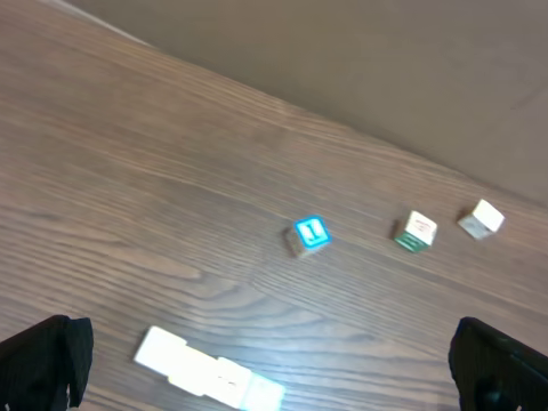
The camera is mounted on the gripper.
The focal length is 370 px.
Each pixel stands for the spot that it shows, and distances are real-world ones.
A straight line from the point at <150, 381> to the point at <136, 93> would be 31.7 cm long.
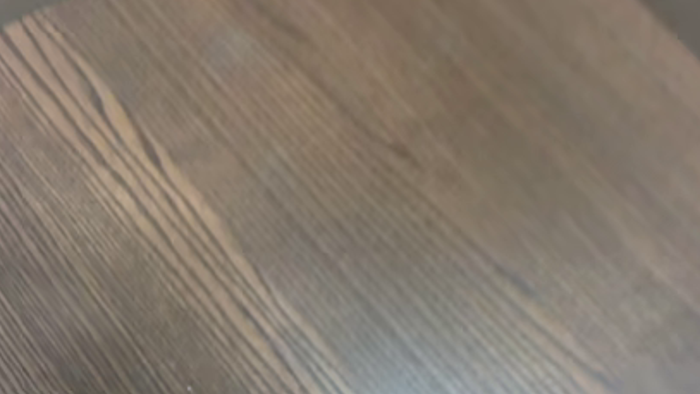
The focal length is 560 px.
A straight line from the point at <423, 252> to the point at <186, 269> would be 13.7 cm long.
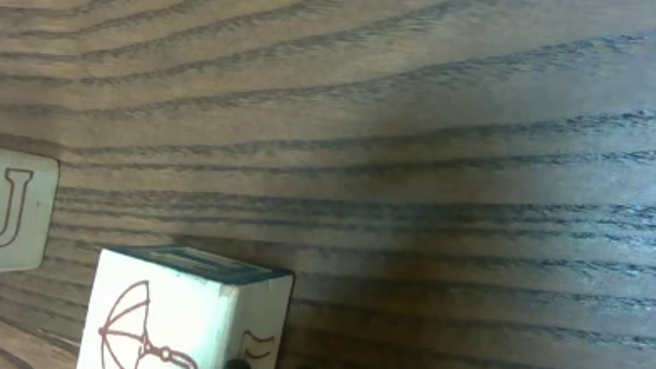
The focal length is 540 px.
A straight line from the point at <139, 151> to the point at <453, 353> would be 8.7 cm long.
